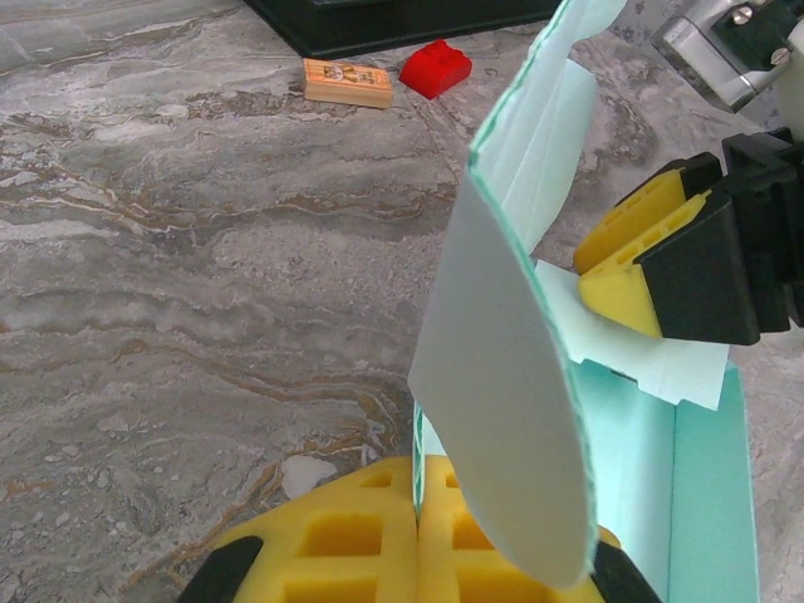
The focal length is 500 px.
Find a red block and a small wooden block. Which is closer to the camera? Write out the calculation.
Red block: at (436, 65), depth ≈ 37.6 cm
Small wooden block: at (331, 82), depth ≈ 33.4 cm
Comparison: 33.4 < 37.6
Answer: small wooden block
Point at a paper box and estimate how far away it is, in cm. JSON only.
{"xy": [616, 396], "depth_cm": 25.2}
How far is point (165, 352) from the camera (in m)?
0.211
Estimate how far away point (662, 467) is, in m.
0.236
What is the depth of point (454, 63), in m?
0.384
